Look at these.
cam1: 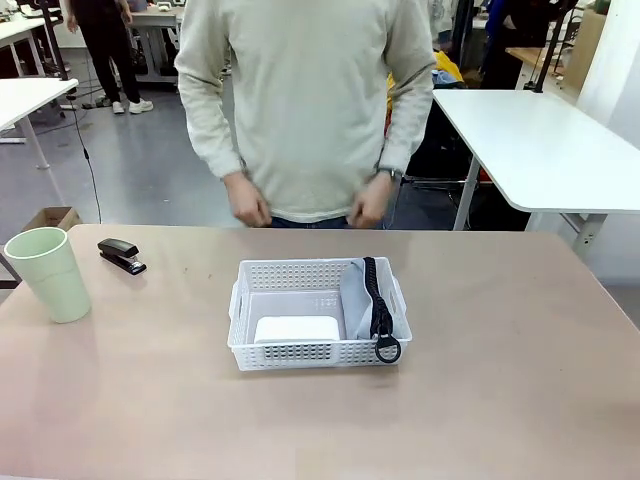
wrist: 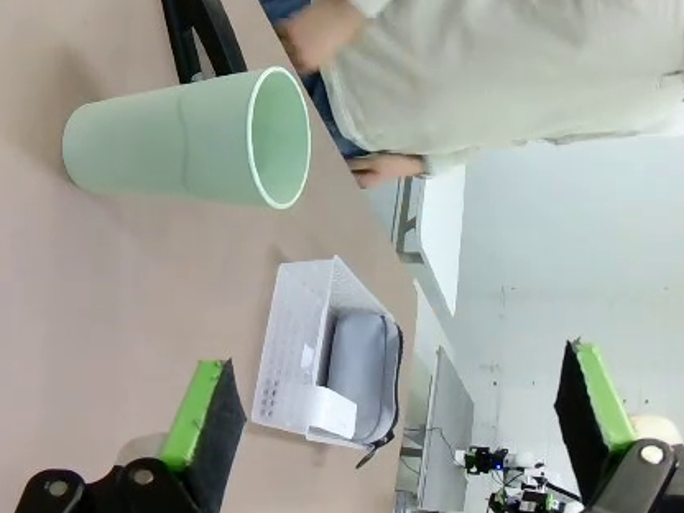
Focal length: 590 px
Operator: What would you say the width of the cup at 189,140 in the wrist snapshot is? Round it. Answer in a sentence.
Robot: Side to side, the width of the cup at 189,140 in the wrist snapshot is about 7 cm.
